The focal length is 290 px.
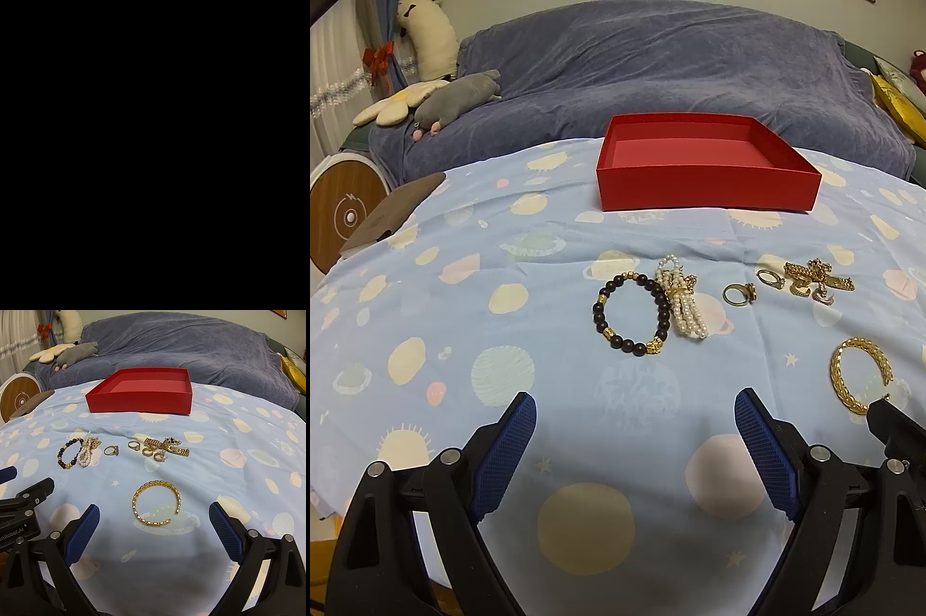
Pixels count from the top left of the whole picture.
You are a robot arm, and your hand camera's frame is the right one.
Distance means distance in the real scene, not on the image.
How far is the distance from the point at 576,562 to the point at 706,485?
8.1cm

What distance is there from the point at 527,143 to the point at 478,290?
810 mm

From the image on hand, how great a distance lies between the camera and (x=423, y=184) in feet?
1.413

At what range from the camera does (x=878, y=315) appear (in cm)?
17.8

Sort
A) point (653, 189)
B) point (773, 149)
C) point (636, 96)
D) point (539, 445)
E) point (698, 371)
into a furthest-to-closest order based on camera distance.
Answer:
point (636, 96), point (773, 149), point (653, 189), point (698, 371), point (539, 445)

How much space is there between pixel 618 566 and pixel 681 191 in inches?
12.08

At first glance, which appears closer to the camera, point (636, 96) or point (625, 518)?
point (625, 518)

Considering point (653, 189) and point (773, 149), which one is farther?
point (773, 149)

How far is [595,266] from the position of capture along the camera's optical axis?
0.242 m

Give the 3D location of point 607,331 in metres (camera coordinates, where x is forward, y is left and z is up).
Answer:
(0.196, 0.007, -0.016)

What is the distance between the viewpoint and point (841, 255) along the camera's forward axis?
0.752 ft

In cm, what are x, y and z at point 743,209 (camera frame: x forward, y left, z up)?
(28.4, -13.4, 10.7)

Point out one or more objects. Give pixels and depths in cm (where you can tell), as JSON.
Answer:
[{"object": "red box", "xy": [707, 185], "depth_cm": 26.6}, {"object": "dark bead bracelet", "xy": [631, 313]}, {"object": "gold cuff bangle", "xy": [859, 374]}, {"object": "gold ring", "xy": [738, 294]}, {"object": "pearl bracelet", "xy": [684, 304]}, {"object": "table", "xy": [551, 393], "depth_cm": 17.3}]

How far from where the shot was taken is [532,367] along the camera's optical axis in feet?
0.612

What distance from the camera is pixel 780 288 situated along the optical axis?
0.208m

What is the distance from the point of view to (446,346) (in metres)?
0.205

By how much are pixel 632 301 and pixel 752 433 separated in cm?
13.8

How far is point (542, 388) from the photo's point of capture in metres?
0.176
